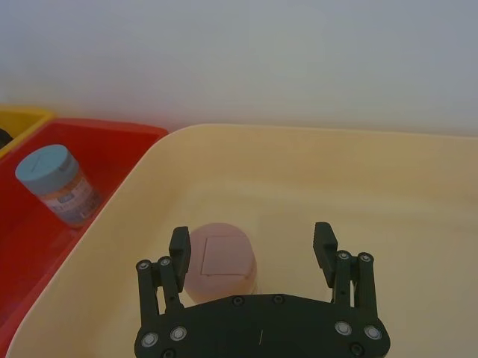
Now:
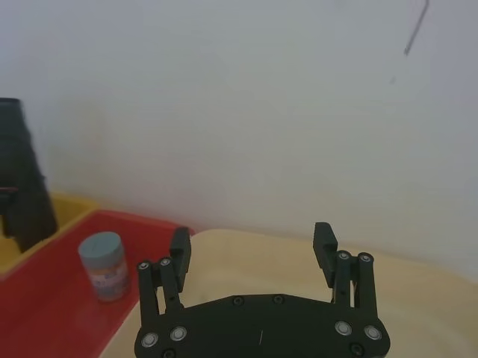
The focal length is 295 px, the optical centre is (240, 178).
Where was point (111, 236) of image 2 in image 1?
[56, 149]
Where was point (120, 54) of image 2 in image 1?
out of view
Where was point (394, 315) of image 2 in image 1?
[451, 215]
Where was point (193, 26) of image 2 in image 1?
out of view
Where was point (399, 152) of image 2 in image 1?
out of view
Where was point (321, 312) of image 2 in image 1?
on the gripper
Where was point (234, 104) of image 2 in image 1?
out of view
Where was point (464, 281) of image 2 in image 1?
out of view
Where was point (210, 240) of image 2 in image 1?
[188, 140]
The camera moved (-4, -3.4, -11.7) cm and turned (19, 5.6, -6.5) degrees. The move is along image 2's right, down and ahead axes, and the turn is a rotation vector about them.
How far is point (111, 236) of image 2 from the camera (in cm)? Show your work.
Match in image 1: (56, 149)
Lens distortion: small
Without the rotation = (56, 149) rotated by (-19, -5.6, 6.5) degrees = (10, 225)
Parallax in x = 10 - 111 = -101 px
Pixels from centre = 10 - 240 = -230 px
Depth = (focal length * move right - pixels from centre * move ahead) / parallax = (295 * (-4) - (-230) * (-11.7)) / (-101) = (-1180 - 2691) / (-101) = -3871 / (-101) = 38.3 cm
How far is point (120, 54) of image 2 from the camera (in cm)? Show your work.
Match in image 1: out of view, so can't triangulate
Depth by eye: about 38.6 cm
